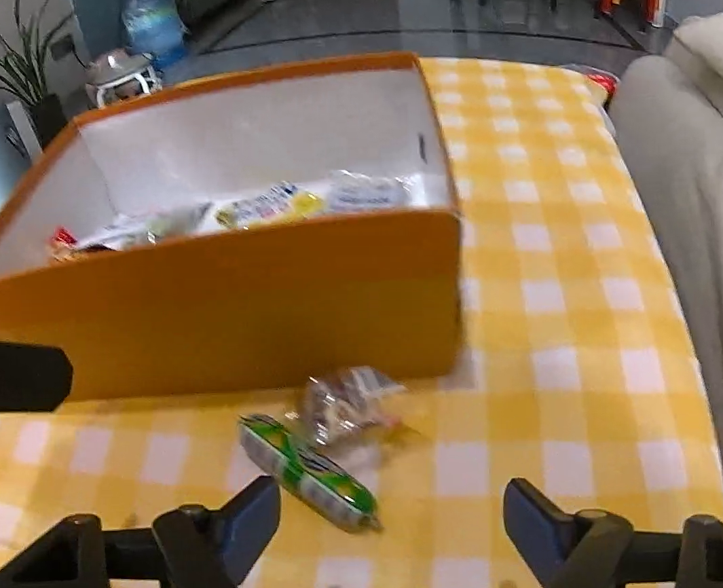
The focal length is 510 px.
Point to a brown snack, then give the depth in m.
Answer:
[344,408], 0.239 m

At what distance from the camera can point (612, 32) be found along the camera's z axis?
2079mm

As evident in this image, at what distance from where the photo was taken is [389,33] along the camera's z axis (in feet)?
6.859

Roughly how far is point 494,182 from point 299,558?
334mm

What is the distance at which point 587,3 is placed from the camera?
2.489 m

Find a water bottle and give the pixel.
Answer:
(151,18)

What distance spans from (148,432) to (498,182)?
0.335m

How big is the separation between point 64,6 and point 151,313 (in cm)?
241.7

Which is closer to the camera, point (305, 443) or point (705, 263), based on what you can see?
point (305, 443)

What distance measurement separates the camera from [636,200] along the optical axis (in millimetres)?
393

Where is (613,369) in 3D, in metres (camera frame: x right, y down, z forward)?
(0.150, 0.041, 0.275)

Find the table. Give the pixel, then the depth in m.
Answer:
[564,288], 0.324 m

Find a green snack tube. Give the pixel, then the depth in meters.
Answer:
[305, 472], 0.233 meters

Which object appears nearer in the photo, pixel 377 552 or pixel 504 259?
pixel 377 552

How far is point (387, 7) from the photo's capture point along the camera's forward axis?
8.068ft

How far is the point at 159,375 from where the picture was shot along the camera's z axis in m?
0.285

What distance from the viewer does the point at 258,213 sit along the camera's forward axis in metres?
0.369

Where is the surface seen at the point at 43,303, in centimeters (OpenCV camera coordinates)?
(-17.2, -0.1, 23.7)

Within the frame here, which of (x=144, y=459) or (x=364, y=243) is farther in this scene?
(x=144, y=459)

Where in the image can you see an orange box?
(239,310)

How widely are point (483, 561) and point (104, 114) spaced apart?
0.429m

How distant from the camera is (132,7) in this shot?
1.962 m
